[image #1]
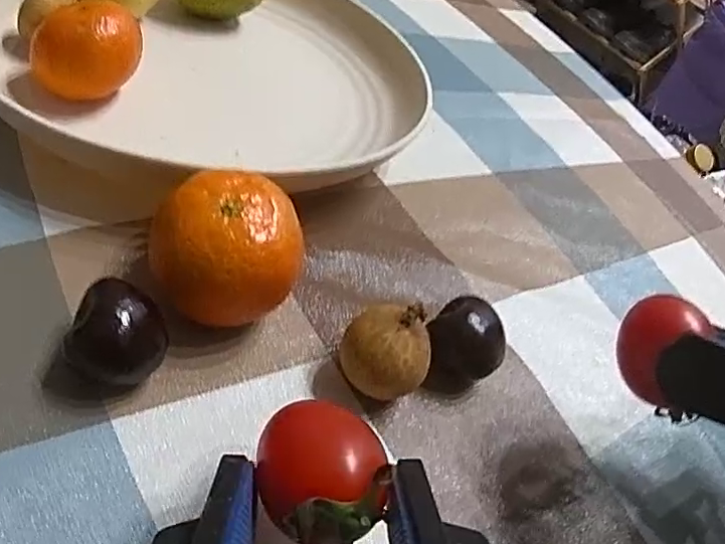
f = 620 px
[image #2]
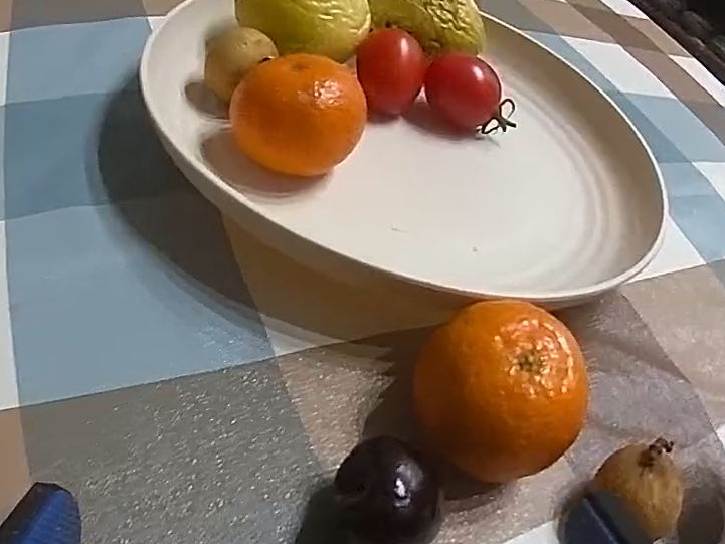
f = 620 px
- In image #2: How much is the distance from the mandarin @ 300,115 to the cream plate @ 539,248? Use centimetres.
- Looks like 9.3 cm.
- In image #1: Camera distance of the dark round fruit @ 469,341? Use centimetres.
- The dark round fruit @ 469,341 sits about 17.6 cm away.
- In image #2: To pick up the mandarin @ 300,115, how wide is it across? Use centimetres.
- My estimate is 4.3 cm.
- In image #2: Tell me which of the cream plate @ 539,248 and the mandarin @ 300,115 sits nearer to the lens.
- The mandarin is nearer.
